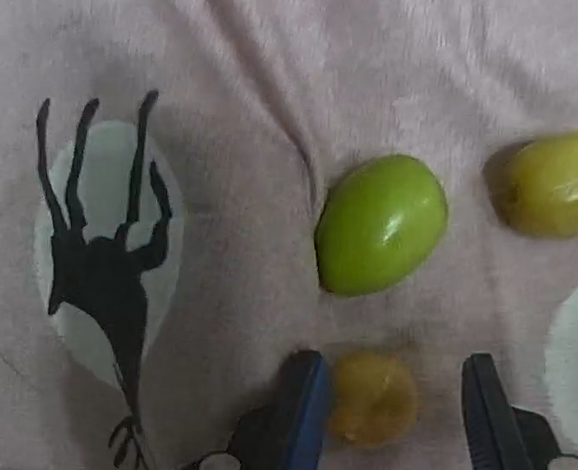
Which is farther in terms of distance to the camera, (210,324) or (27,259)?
(27,259)

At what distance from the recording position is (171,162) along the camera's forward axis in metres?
0.12

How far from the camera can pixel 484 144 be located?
0.17 meters

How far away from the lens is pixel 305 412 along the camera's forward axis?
0.317 feet

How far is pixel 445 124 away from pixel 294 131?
5.2cm

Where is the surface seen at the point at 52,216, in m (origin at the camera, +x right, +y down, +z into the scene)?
(-0.070, -0.005, 0.145)

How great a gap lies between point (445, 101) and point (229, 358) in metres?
0.11

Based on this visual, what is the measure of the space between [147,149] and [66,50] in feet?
0.14

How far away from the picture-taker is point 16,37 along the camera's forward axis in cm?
13.8

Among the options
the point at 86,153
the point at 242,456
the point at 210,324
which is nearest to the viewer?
the point at 242,456

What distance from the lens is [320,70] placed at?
6.19 inches

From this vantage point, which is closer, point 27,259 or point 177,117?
point 177,117

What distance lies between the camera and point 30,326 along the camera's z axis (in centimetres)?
14.9

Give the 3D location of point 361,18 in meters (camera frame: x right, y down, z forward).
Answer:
(0.020, -0.066, 0.152)

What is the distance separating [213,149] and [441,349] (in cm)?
8.7

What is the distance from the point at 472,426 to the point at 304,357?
0.131 ft

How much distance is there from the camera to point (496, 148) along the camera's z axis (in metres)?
0.17

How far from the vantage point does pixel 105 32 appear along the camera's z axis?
12.8 cm

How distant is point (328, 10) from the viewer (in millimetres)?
151

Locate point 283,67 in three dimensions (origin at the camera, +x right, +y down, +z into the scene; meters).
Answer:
(-0.003, -0.047, 0.146)

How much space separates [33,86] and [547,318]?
0.17 meters

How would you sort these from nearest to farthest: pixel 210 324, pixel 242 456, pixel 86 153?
pixel 242 456 < pixel 210 324 < pixel 86 153

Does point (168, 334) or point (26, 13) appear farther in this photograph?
point (26, 13)
